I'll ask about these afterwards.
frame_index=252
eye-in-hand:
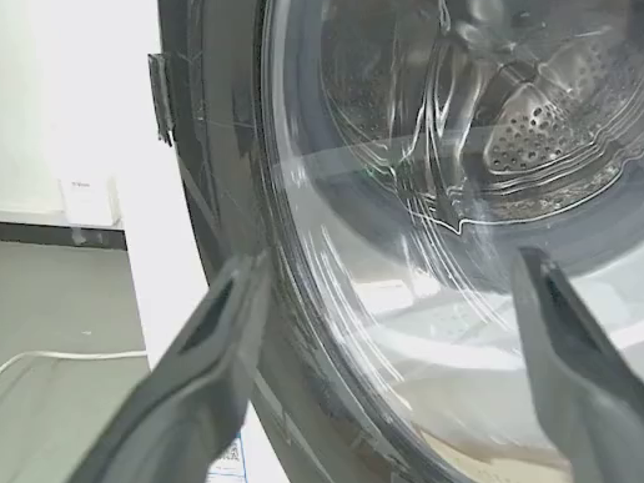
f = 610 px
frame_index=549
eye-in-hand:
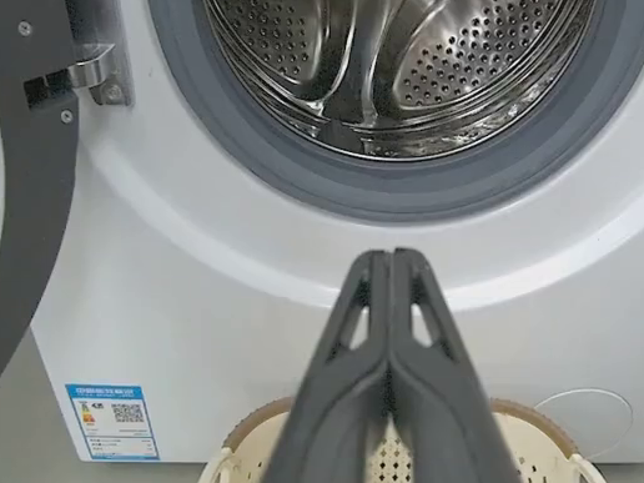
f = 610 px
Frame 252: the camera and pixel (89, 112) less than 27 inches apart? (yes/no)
no
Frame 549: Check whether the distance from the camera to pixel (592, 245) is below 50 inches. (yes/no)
yes
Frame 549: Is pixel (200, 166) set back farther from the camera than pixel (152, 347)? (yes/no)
no
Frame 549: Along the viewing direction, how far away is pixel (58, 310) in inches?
Pixel (58, 310) has a depth from the camera of 20.8 inches.
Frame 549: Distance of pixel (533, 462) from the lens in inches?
The camera is separated from pixel (533, 462) by 20.4 inches.
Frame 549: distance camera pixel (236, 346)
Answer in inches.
The camera sees pixel (236, 346) at a depth of 21.2 inches.
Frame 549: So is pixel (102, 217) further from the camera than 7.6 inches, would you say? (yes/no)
yes
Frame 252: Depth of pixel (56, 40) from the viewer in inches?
In camera coordinates, pixel (56, 40) has a depth of 41.0 inches.
